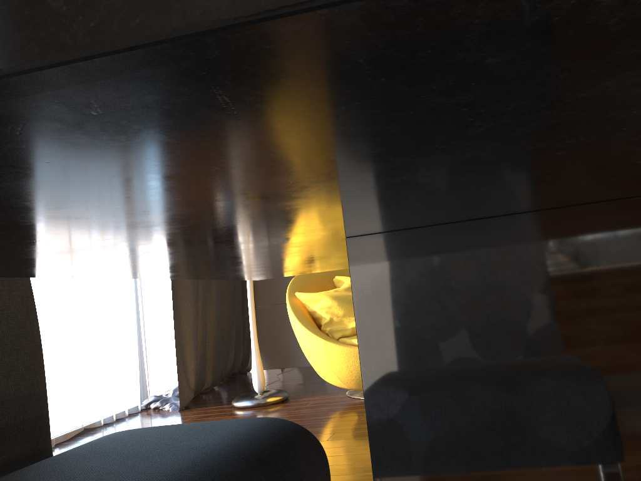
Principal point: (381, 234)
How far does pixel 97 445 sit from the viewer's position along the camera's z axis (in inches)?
31.4

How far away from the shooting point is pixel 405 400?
1.87ft

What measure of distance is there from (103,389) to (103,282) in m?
0.75

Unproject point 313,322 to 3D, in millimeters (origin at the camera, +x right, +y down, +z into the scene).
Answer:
(-454, 583, 3681)

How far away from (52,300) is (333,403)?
1.85m

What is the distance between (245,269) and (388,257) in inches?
14.4

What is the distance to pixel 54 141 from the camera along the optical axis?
0.63 feet

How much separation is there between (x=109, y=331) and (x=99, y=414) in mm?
569

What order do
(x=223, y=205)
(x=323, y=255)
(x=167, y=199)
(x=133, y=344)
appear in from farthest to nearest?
1. (x=133, y=344)
2. (x=323, y=255)
3. (x=223, y=205)
4. (x=167, y=199)

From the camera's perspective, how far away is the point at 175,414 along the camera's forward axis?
3.87m

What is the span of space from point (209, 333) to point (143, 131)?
16.6 feet

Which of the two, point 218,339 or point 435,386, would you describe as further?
point 218,339

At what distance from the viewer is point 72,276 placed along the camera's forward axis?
0.66 meters

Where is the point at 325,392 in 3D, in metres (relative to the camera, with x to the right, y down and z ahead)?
(-0.41, 1.16, 4.06)

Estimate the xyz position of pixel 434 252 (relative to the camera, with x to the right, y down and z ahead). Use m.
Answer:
(0.06, 0.02, 0.58)

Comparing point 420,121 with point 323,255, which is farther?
point 323,255

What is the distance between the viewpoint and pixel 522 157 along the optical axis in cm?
31

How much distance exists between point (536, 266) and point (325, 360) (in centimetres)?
296

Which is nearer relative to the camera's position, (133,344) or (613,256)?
(613,256)

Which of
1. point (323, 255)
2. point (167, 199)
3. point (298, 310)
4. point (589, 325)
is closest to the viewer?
point (167, 199)

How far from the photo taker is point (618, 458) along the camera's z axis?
0.53 metres

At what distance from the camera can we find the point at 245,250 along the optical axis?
61 cm

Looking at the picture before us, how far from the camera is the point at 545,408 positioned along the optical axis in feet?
1.78
